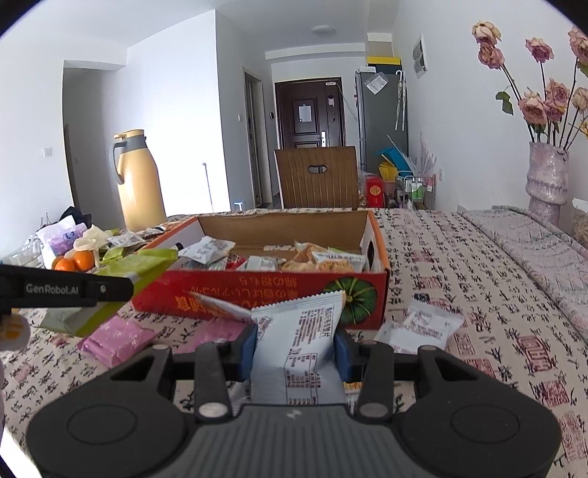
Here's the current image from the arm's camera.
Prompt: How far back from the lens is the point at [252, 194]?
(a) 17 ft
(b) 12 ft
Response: (b) 12 ft

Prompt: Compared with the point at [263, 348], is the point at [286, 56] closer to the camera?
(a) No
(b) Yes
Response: (a) No

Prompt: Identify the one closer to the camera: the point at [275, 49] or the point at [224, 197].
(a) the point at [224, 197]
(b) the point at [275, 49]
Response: (a) the point at [224, 197]

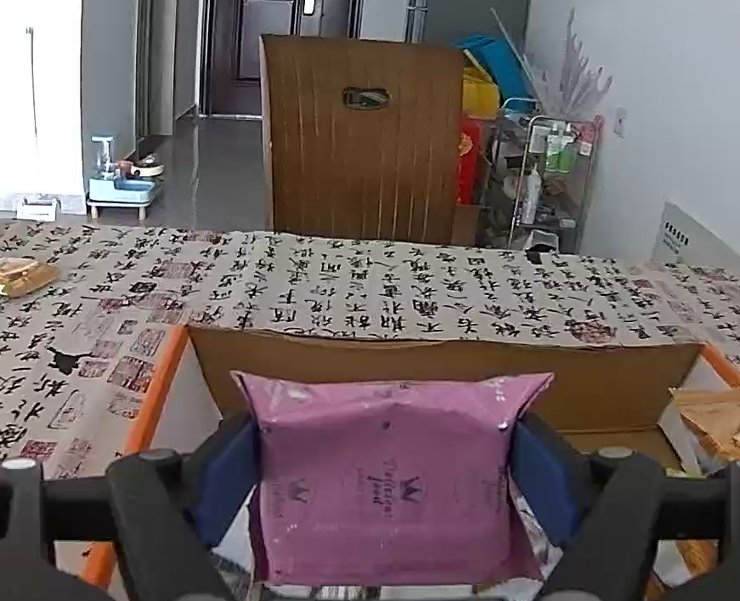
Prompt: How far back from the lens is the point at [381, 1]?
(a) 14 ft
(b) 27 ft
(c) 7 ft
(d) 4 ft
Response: (a) 14 ft

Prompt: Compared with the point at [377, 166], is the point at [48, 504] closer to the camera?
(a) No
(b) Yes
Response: (b) Yes

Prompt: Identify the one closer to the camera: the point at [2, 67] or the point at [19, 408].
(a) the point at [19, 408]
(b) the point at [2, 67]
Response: (a) the point at [19, 408]

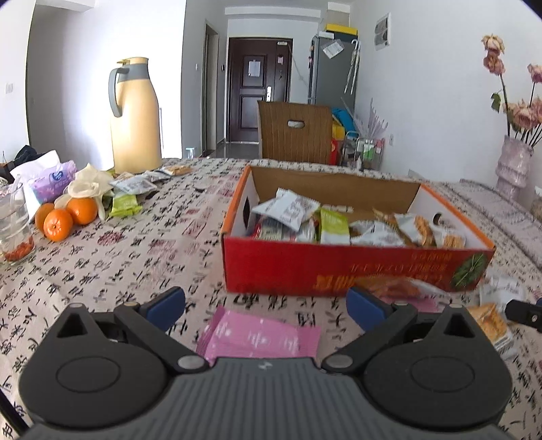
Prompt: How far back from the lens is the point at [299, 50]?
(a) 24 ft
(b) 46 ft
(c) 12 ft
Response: (c) 12 ft

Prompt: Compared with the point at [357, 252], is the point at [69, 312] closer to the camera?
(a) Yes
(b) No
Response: (a) Yes

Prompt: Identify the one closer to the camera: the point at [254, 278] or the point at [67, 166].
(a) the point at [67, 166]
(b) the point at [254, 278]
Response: (b) the point at [254, 278]

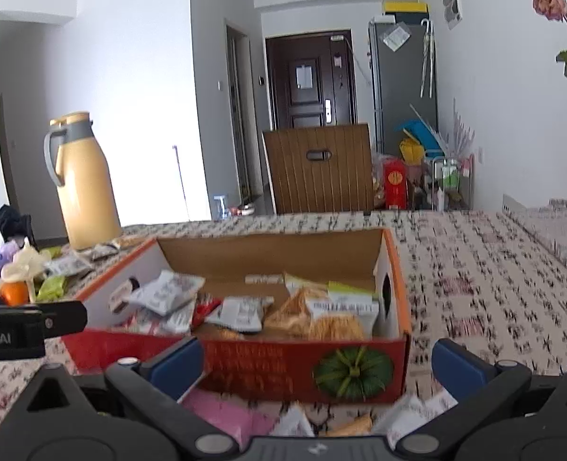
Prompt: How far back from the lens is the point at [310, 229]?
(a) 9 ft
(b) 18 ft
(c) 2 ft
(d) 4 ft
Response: (c) 2 ft

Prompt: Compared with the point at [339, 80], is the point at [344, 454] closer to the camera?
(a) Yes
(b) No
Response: (a) Yes

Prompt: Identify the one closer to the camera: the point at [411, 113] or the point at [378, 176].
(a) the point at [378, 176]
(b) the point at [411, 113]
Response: (a) the point at [378, 176]

